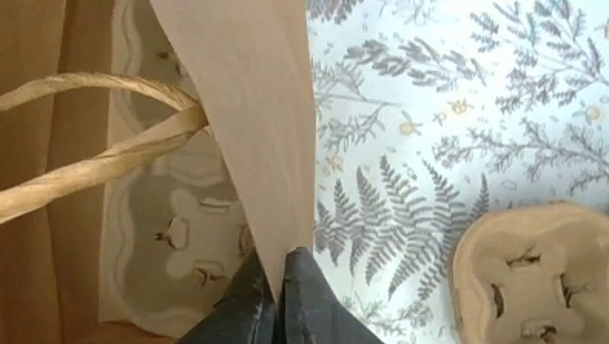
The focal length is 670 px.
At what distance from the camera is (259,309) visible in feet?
0.34

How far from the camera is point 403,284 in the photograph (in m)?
0.47

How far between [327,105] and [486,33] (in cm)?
13.2

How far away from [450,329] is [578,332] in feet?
0.27

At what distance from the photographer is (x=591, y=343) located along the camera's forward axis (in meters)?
0.41

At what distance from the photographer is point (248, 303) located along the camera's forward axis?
0.350ft

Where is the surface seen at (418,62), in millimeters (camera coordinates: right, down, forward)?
(85, -82, 505)

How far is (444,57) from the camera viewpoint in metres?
0.50

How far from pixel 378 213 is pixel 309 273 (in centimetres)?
36.1

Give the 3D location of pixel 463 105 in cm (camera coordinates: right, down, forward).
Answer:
(11.6, -4.9, 49.5)

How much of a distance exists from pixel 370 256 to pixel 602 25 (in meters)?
0.25

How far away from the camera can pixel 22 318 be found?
0.22 metres

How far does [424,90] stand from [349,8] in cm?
8.7

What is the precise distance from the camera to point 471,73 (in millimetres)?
501

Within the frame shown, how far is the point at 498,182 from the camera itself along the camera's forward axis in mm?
481

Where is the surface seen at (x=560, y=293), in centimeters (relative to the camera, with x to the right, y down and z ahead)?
(16.6, 8.0, 43.7)

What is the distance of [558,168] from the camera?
0.48m

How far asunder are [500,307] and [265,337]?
1.220ft
